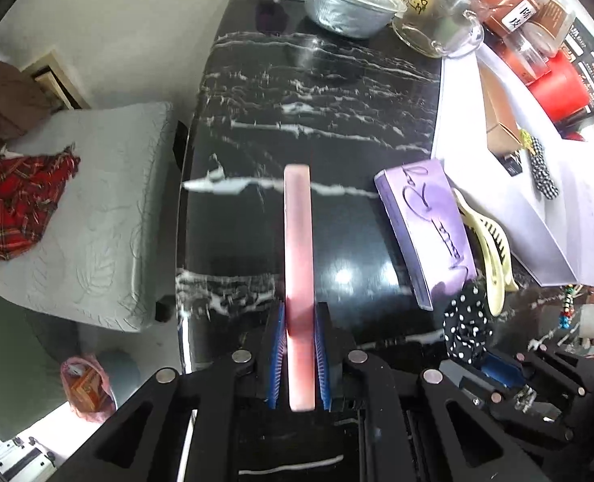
The spot at x=348, y=440 appears at a camera distance of 12 centimeters.
Out of the spot at x=387, y=195 and the spot at x=107, y=194, the one further from the camera is the spot at x=107, y=194.
The spot at x=303, y=109 has a depth from the camera of 15 centimeters.
